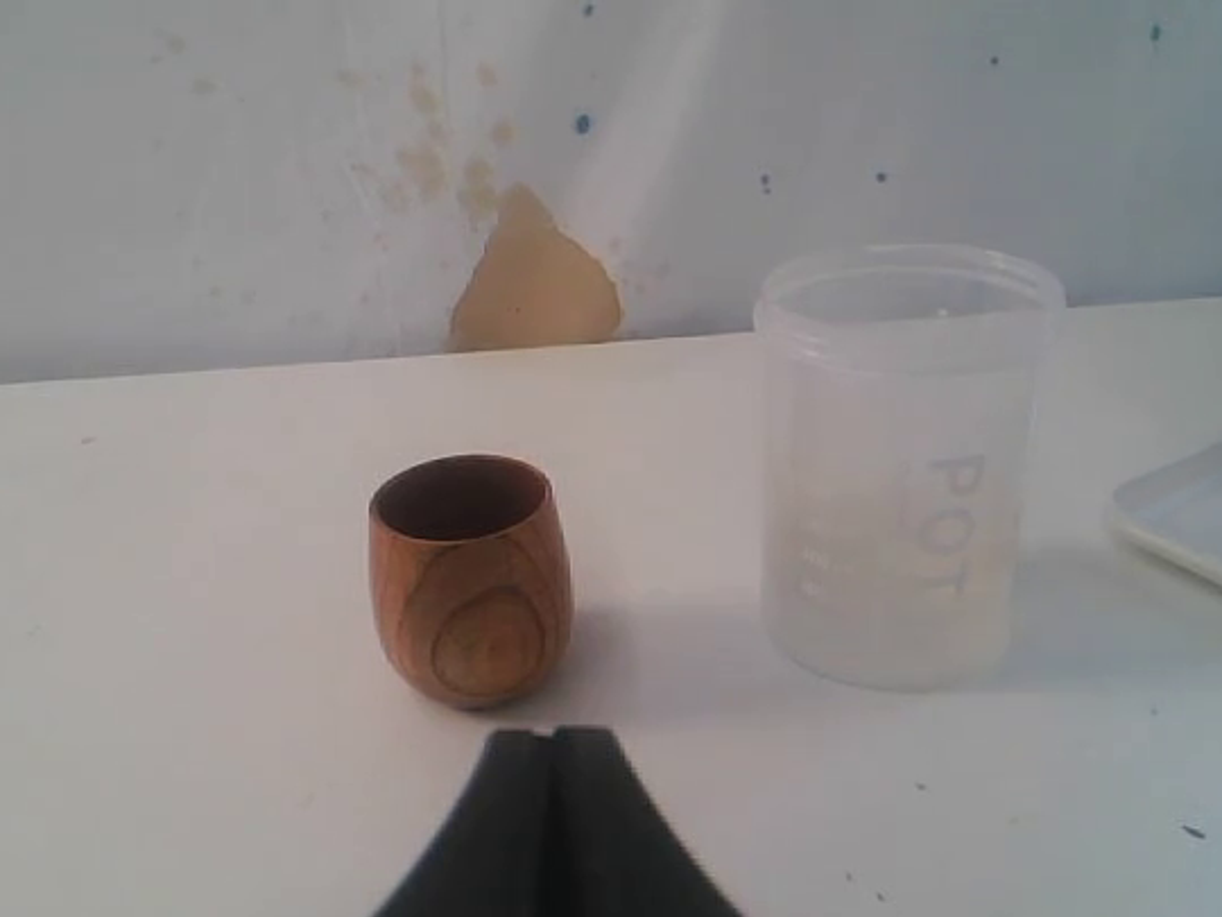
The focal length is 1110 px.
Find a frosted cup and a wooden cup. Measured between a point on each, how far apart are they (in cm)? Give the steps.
Frosted cup: at (904, 349), depth ≈ 34.8 cm
Wooden cup: at (467, 542), depth ≈ 36.9 cm
Gap in the image plane ≈ 15.0 cm
Depth gap = 36.9 − 34.8 = 2.1 cm
Total distance = √(gap in the image plane² + depth gap²) = √(15.0² + 2.1²) = 15.1 cm
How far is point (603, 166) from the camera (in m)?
0.68
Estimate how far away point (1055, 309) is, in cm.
36.3
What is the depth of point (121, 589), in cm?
49.6
